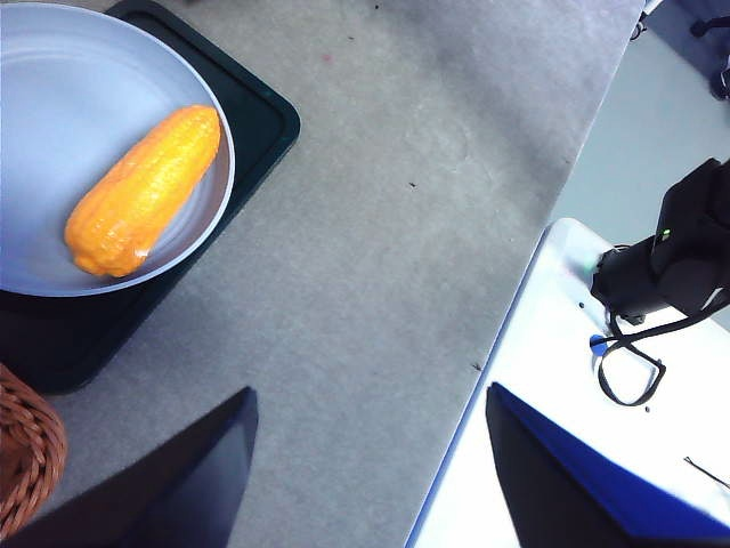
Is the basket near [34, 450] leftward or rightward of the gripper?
left
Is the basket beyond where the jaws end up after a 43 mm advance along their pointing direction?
Yes.
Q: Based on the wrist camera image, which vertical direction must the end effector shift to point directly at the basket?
down
